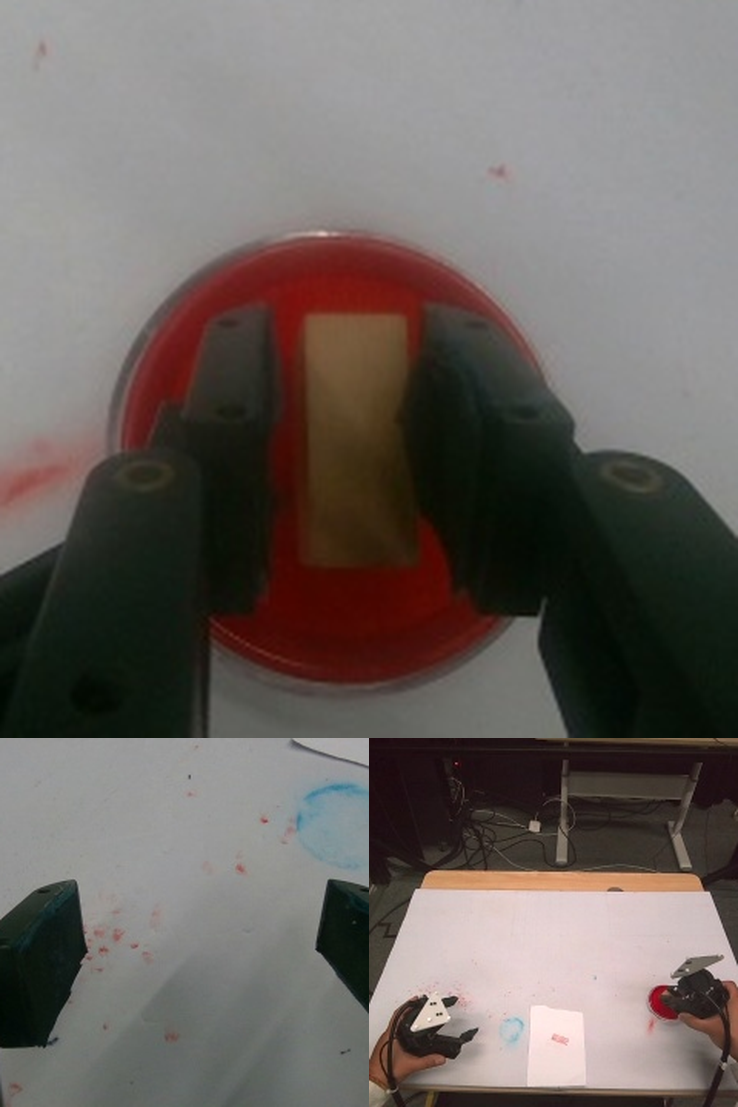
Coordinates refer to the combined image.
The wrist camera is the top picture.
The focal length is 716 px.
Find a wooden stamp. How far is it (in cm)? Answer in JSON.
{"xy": [355, 437], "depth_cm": 9.3}
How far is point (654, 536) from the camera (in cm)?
6.1
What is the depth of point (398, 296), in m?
0.133
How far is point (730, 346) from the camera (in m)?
0.151
